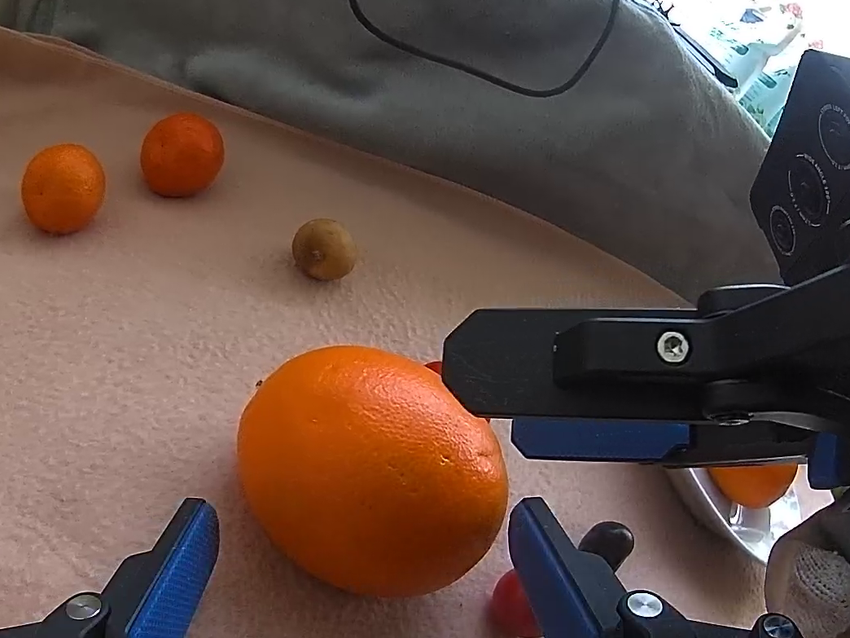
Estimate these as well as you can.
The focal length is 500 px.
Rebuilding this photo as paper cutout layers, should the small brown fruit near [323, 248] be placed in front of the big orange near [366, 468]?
no
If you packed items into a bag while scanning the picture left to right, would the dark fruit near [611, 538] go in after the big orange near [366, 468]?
yes
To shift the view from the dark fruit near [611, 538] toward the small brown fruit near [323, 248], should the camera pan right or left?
left
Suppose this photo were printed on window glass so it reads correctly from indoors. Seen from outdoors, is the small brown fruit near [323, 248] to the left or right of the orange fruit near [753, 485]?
right
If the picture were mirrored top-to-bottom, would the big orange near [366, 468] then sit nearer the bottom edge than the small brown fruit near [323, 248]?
no
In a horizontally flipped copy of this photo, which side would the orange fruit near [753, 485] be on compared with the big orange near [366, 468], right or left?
left
